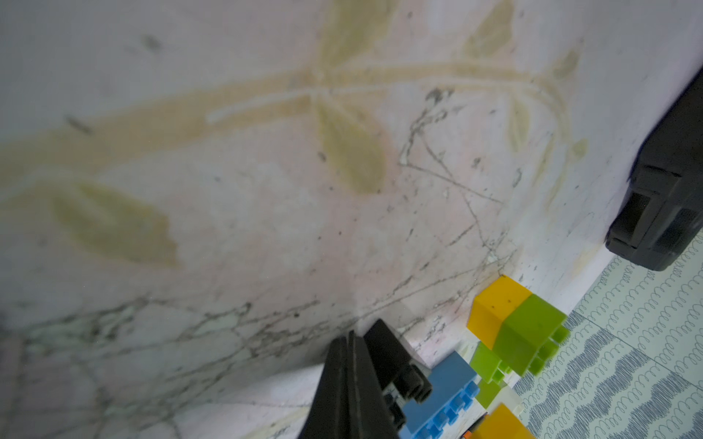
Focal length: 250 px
The width of the lime green brick at (533, 333) is 0.043 metres.
Looking through the camera, the yellow brick at (503, 296) is about 0.158 metres away.
Judging by eye, the lime green brick at (533, 333) is 0.138 metres from the camera.
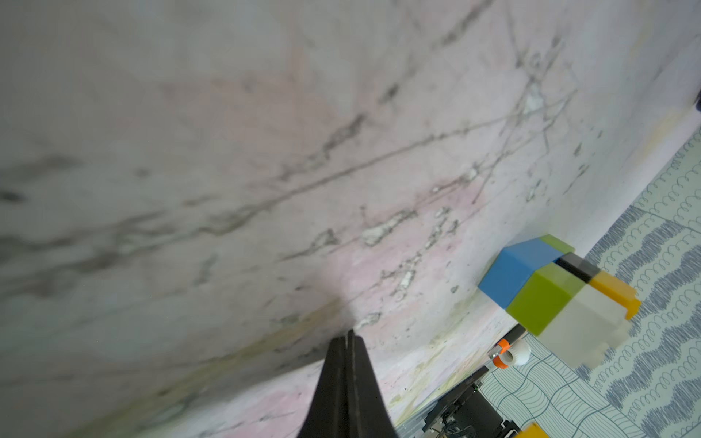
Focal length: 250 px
Looking through the camera, the lime green brick at (551, 286) is about 0.133 metres away.
Judging by eye, the blue brick at (527, 256) is 0.152 metres from the camera.
